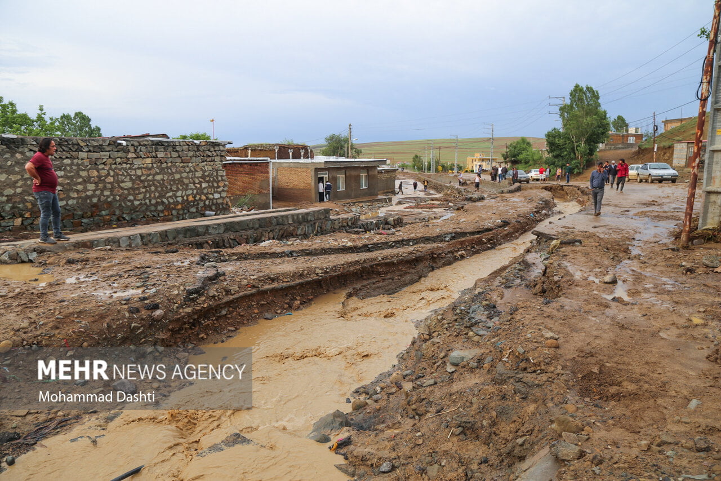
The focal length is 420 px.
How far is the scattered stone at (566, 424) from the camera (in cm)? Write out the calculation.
Edges: (552, 427), (583, 425)
True size ≈ 24.1 cm
Size in pixels = √((583 - 552)² + (427 - 425)²) = 31 px
Distance from the camera = focal length · true size / size in pixels = 420 · 24.1 / 31 = 326.5 cm
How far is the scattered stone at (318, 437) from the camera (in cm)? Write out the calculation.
Edges: (307, 435), (330, 440)
True size ≈ 23.0 cm
Size in pixels = √((330 - 307)² + (440 - 435)²) = 24 px
Distance from the camera = focal length · true size / size in pixels = 420 · 23.0 / 24 = 402.5 cm
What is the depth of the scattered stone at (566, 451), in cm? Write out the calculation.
Edges: (550, 445), (581, 457)
True size ≈ 23.6 cm
Size in pixels = √((581 - 550)² + (457 - 445)²) = 33 px
Distance from the camera = focal length · true size / size in pixels = 420 · 23.6 / 33 = 300.4 cm
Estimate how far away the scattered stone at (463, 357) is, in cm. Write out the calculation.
Edges: (449, 362), (478, 349)
True size ≈ 37.9 cm
Size in pixels = √((478 - 449)² + (362 - 349)²) = 32 px
Distance from the camera = focal length · true size / size in pixels = 420 · 37.9 / 32 = 497.4 cm
